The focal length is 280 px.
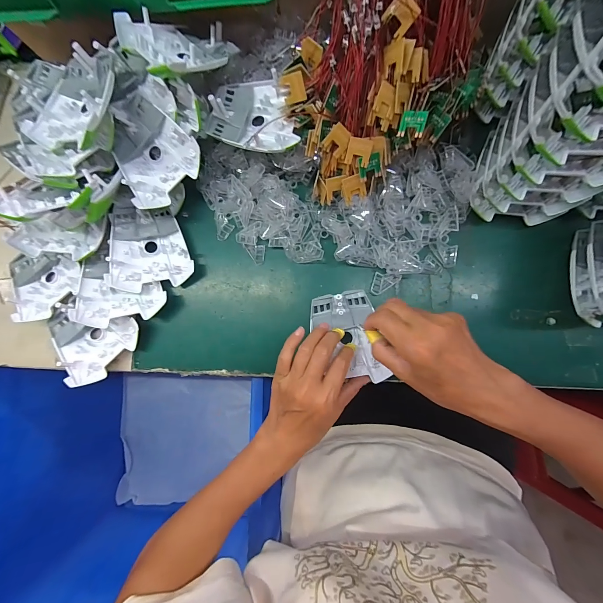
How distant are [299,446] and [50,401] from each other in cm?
58.0

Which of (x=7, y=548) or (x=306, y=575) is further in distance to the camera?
(x=7, y=548)

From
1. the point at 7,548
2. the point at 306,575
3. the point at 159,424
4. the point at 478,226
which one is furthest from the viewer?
the point at 159,424

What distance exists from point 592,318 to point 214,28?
1.761 feet

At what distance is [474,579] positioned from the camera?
21.3cm

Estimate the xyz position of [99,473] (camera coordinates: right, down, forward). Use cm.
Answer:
(-50.0, 42.6, 68.5)

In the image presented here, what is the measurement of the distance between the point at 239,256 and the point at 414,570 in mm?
365

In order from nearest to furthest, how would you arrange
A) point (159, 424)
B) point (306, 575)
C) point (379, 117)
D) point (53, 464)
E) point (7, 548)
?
point (306, 575), point (379, 117), point (7, 548), point (53, 464), point (159, 424)

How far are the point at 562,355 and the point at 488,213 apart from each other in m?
0.191

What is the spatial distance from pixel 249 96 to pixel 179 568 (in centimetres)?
52.0

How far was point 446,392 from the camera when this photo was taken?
0.239 m

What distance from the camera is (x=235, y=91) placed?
33.1cm

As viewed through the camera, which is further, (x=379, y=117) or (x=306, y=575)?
(x=379, y=117)

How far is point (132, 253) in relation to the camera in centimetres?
35.7

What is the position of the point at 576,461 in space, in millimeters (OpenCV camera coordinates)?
(233, 135, 234)

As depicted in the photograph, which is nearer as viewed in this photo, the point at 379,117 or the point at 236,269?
the point at 379,117

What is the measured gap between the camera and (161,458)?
0.775 meters

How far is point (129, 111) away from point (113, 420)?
734 millimetres

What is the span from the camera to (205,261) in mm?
382

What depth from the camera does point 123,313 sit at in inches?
13.69

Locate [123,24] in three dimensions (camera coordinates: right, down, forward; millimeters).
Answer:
(-187, -291, 291)

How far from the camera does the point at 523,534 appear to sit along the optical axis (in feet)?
1.139

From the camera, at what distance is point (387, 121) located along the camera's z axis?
0.289 metres
